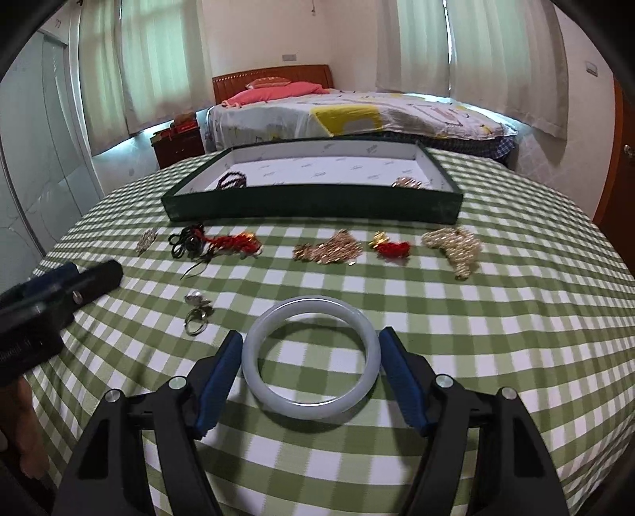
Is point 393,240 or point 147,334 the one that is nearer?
point 147,334

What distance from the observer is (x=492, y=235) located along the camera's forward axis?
0.191 m

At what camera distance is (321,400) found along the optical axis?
0.108 meters

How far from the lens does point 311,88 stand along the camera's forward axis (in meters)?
1.789

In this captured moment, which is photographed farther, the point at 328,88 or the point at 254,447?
the point at 328,88

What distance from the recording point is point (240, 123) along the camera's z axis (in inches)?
39.97

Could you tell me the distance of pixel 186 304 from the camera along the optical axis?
16.4 cm

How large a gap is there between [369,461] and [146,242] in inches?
11.46

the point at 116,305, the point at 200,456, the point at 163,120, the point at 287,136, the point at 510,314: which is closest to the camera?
the point at 200,456

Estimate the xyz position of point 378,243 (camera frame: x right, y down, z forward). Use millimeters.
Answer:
(55, -23, 188)

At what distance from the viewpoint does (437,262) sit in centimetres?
17.2

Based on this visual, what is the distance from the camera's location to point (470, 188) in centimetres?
27.1

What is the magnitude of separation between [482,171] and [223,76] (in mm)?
2577

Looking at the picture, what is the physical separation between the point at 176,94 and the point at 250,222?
2473 millimetres

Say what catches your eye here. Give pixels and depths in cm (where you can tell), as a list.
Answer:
- pale white bangle [309,304]
- dark nightstand [178,148]: 172.4 cm
- bed [356,115]: 55.3 cm
- dark bead bracelet [233,180]
- silver brooch [145,240]: 23.8 cm
- green tray [309,206]: 22.5 cm

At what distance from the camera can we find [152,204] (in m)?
0.332

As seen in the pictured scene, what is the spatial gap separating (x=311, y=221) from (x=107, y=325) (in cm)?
21.4

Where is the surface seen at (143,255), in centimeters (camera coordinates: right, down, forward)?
(-18.2, -2.0, 22.2)
